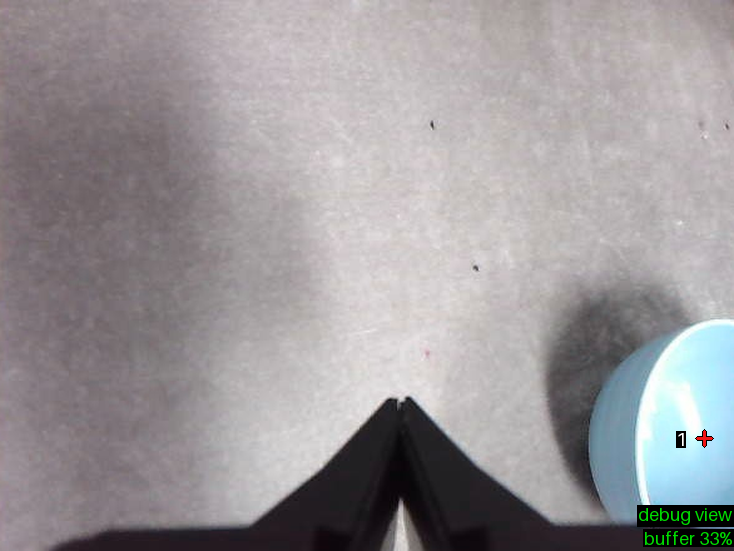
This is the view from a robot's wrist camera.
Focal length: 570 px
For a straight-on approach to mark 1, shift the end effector 16.8cm right and 11.1cm down.
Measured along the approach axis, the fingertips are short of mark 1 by 16.4cm.
